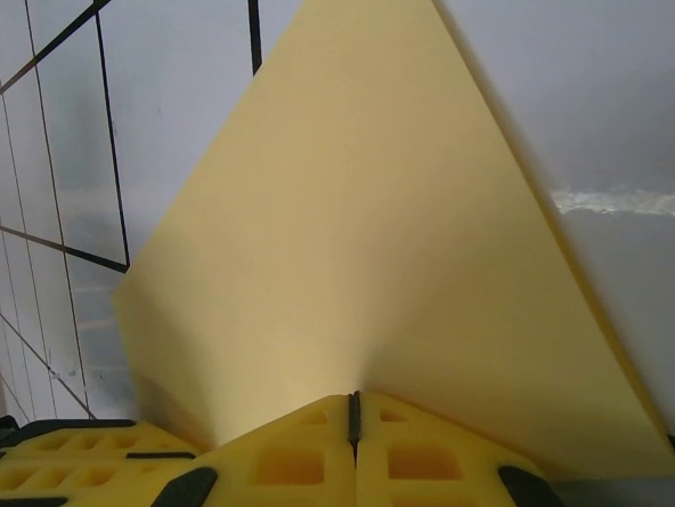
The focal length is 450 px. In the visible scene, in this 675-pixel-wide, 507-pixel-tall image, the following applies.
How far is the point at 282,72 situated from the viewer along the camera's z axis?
9.8 cm

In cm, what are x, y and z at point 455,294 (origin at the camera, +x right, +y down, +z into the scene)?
(2.0, 0.7, 7.5)

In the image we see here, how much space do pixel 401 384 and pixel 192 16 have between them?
108mm

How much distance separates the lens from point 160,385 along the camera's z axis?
181 millimetres

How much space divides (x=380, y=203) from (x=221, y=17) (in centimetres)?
6.7

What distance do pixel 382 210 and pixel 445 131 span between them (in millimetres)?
19

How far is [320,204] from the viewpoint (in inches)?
3.77

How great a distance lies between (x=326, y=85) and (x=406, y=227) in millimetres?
33

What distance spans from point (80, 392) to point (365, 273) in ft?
0.869

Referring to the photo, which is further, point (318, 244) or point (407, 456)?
point (318, 244)

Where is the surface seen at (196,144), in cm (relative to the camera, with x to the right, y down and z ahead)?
(-4.0, -3.1, 12.9)

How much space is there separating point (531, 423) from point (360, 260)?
0.041 metres

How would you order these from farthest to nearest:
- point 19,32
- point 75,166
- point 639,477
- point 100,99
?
point 19,32
point 75,166
point 100,99
point 639,477

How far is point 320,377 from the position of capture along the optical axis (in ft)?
0.344

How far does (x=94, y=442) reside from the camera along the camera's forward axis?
157mm

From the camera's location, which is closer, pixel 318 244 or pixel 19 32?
pixel 318 244

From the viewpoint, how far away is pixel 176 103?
5.28 inches

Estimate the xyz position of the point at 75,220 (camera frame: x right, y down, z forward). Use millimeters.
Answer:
(-133, -16, 230)

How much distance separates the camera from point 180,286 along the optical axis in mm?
151

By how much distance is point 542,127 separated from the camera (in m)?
0.061

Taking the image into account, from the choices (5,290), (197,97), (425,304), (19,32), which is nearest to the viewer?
(425,304)

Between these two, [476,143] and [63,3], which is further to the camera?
[63,3]

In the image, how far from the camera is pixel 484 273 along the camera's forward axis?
0.232 ft
